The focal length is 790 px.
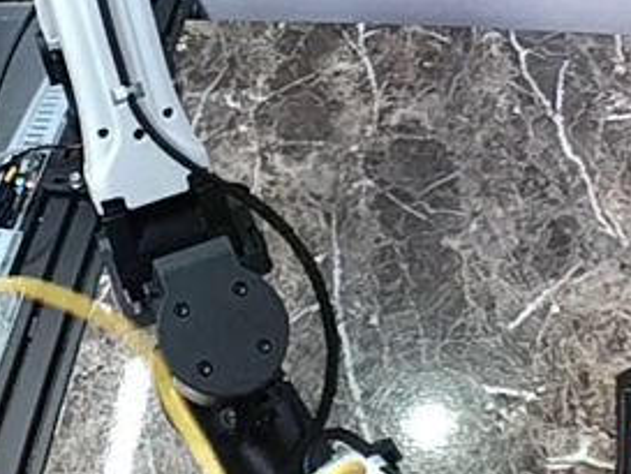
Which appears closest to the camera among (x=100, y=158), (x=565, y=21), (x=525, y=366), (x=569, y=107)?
(x=100, y=158)

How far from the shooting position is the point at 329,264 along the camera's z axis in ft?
2.048

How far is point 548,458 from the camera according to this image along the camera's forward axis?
20.30 inches

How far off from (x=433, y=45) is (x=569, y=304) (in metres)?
0.327

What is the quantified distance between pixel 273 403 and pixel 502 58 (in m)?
0.506

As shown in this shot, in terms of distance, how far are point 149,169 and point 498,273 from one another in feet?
1.052

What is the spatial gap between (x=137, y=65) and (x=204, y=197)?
0.077 m

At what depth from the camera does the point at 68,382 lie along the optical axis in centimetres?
56.3

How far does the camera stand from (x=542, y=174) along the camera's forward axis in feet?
2.216

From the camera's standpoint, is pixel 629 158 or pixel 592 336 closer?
pixel 592 336

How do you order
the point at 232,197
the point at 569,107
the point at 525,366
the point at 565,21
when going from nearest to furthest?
the point at 232,197, the point at 525,366, the point at 569,107, the point at 565,21

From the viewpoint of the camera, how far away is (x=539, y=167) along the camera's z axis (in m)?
0.680

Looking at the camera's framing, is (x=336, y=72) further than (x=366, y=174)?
Yes

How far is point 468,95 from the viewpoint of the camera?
2.433 feet

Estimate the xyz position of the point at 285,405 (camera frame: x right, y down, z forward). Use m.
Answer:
(-0.015, 0.086, 0.398)

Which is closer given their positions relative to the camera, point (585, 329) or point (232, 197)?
point (232, 197)

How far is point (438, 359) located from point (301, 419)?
0.193 metres

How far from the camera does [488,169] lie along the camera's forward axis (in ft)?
2.230

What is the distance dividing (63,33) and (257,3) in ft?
1.756

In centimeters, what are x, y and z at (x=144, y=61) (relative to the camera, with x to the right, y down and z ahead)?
(-8.5, -8.6, 37.9)

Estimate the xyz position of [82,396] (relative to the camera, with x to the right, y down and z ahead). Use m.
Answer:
(-0.168, 0.119, 0.554)

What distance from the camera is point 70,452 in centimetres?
52.7

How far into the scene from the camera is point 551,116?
0.721 metres
